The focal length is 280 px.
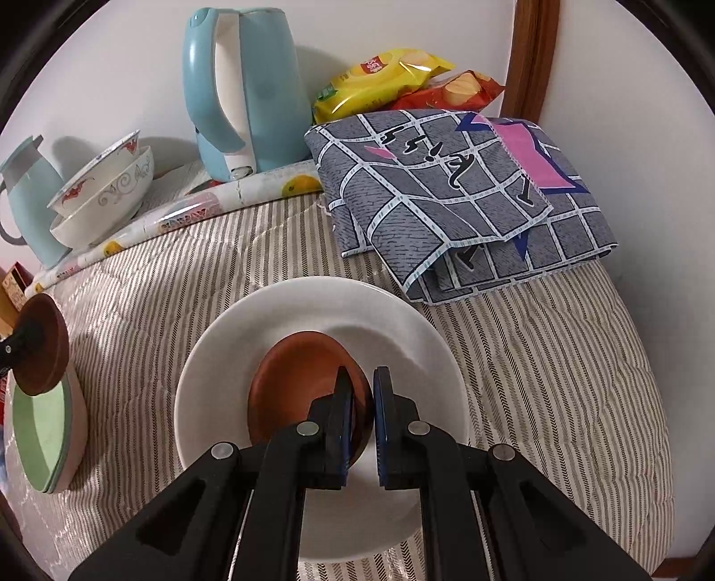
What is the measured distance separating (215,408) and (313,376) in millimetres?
51

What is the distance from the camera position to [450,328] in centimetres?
17.7

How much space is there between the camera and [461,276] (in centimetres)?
18.5

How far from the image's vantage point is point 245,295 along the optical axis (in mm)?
196

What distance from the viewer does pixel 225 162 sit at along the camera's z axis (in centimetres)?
23.5

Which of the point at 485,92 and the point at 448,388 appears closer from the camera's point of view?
the point at 448,388

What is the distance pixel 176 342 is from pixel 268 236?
0.391 ft

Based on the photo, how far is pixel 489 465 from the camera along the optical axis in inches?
2.39

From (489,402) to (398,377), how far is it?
71 mm

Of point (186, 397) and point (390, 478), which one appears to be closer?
point (390, 478)

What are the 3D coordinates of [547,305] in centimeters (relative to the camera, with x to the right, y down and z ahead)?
(14.8, 0.0, 18.7)

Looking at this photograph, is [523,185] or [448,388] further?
[523,185]

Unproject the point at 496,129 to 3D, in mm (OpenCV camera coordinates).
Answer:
(131, -172, 207)

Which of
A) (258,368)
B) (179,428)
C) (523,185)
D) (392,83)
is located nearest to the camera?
(179,428)

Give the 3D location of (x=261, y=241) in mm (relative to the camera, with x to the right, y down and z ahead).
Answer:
(-89, -56, 224)

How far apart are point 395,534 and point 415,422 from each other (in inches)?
1.88

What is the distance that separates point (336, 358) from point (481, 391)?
0.097 m

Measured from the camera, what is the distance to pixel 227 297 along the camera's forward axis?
0.195 meters

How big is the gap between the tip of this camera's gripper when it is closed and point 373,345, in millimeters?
18

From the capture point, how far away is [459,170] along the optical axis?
203 millimetres

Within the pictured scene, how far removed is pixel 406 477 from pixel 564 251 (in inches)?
9.13

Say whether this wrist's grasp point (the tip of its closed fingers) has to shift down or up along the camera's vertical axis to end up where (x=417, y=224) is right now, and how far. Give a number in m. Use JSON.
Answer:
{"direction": "up", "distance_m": 0.081}

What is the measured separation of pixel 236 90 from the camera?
0.177m

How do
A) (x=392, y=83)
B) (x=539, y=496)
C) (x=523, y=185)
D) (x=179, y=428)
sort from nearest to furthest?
(x=539, y=496), (x=179, y=428), (x=523, y=185), (x=392, y=83)

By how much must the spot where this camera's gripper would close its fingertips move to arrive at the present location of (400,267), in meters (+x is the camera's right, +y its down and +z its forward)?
(0.019, -0.057, 0.019)

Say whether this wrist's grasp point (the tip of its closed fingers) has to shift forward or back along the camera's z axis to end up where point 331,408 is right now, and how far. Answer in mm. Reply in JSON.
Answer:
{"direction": "back", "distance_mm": 41}

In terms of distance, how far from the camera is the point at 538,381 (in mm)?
153
